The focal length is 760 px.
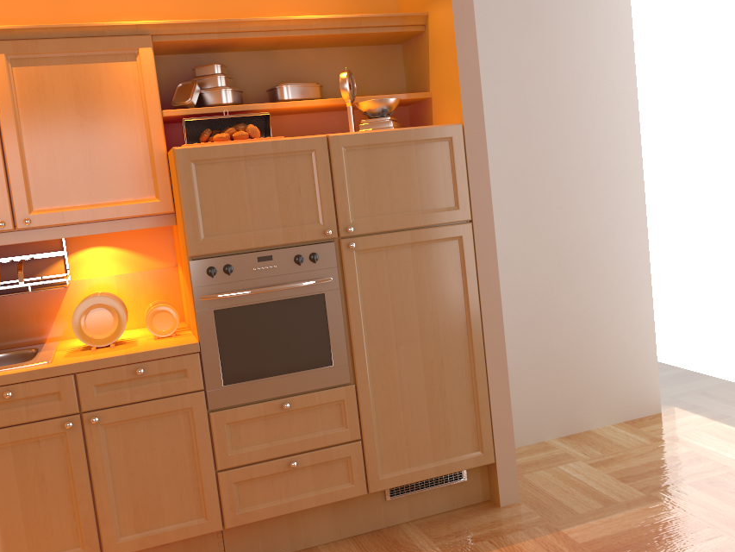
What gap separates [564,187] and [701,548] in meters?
1.94

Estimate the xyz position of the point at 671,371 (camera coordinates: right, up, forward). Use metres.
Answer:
(2.08, -0.65, 5.19)

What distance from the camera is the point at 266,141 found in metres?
2.96

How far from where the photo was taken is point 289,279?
3.03 m

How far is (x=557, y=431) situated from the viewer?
418 centimetres

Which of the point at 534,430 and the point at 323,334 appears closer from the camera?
the point at 323,334

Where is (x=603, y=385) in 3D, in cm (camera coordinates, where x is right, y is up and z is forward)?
(132, -61, 425)

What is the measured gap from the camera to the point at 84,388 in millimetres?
2823

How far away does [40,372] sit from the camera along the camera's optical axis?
2.77 metres

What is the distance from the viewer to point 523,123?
3.97 meters

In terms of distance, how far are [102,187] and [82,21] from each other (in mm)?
790

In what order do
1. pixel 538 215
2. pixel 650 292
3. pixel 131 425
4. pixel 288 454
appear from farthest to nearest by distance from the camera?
pixel 650 292
pixel 538 215
pixel 288 454
pixel 131 425

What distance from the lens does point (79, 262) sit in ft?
11.0

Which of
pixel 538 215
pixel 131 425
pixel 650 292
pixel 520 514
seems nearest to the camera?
pixel 131 425

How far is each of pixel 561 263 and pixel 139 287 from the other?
218cm

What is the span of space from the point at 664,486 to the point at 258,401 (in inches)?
73.2

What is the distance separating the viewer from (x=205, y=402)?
2969 mm

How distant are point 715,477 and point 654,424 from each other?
76cm

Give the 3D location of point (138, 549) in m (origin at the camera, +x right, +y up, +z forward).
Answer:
(-0.87, -1.03, 2.93)

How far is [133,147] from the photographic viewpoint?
3073 millimetres

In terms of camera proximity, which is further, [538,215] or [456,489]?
[538,215]

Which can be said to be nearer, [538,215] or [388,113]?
[388,113]

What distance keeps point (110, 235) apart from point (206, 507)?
1.24 m
